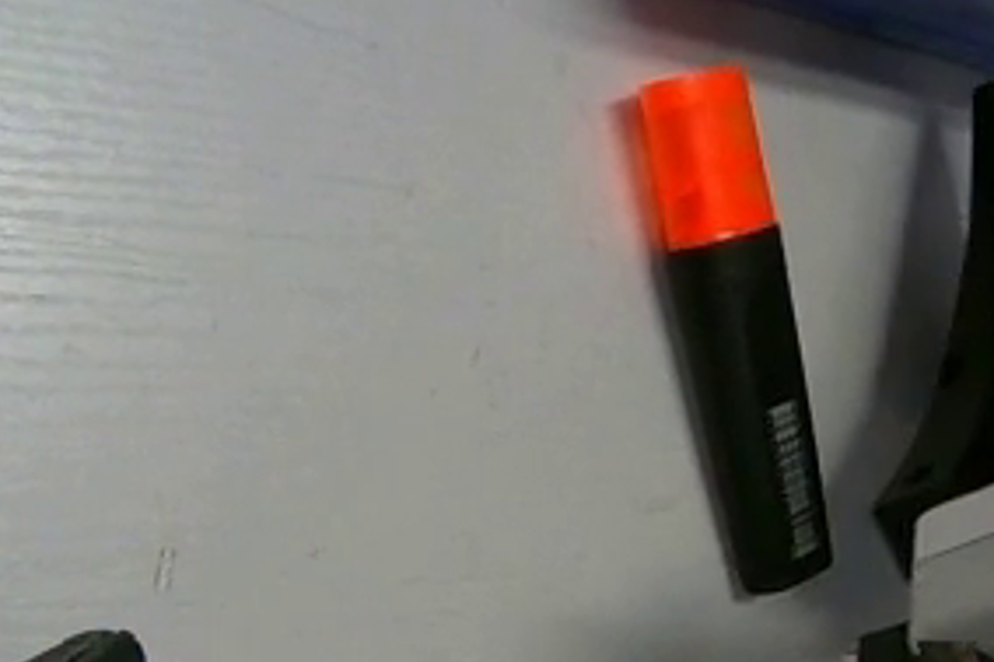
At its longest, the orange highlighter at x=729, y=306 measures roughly 105 millimeters.
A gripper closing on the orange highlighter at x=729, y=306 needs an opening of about 24 millimeters.
